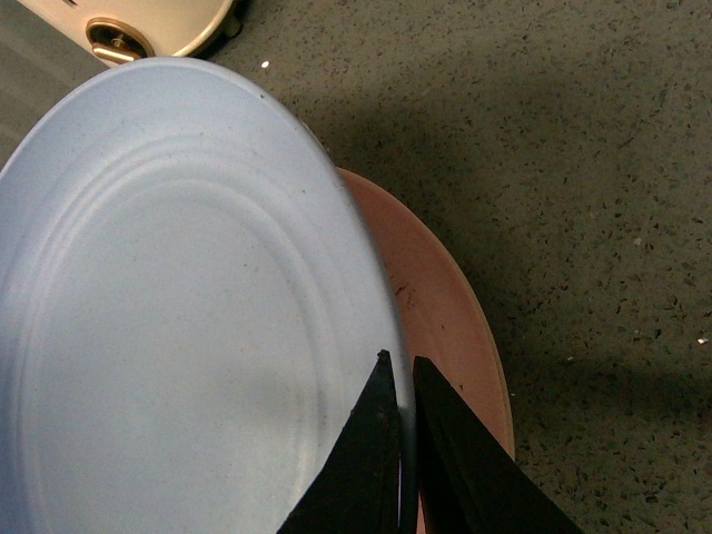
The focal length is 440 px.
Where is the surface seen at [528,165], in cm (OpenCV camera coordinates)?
(6.7, -4.2, 17.2)

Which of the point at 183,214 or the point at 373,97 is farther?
the point at 373,97

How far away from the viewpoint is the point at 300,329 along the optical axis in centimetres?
12.4

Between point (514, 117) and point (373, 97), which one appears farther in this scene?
point (373, 97)

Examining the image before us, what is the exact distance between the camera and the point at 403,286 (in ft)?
0.493

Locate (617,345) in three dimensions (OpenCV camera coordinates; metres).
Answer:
(0.083, 0.023, 0.139)

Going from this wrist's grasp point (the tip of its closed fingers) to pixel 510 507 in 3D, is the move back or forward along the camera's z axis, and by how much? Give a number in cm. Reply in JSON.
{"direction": "back", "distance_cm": 4.0}

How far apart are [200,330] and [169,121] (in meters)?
0.072

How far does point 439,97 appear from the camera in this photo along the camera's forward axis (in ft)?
0.662

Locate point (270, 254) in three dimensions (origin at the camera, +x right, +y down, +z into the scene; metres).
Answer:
(-0.026, -0.005, 0.132)

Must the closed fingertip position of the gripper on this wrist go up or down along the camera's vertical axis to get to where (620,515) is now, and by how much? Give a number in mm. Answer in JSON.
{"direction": "down", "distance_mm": 49}

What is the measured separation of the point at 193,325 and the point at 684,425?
0.493 feet

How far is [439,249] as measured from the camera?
14.5 cm

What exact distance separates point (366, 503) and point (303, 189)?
0.083 metres

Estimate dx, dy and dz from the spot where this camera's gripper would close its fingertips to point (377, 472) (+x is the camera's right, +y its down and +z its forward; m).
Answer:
(-0.005, 0.007, -0.034)

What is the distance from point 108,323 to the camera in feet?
0.534

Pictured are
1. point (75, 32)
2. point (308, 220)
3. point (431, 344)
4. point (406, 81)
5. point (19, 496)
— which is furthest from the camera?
point (75, 32)

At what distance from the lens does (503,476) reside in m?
0.066

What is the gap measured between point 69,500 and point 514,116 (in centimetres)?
22.6

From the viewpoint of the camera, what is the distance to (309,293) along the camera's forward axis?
4.87 inches

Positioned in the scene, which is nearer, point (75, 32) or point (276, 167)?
point (276, 167)

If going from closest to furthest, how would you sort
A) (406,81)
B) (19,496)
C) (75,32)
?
(19,496), (406,81), (75,32)

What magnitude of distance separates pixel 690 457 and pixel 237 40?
318 millimetres

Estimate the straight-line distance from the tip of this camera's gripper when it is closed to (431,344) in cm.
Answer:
4.8

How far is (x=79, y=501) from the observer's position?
15.8cm

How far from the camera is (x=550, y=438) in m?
0.141

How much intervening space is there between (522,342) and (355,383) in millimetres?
72
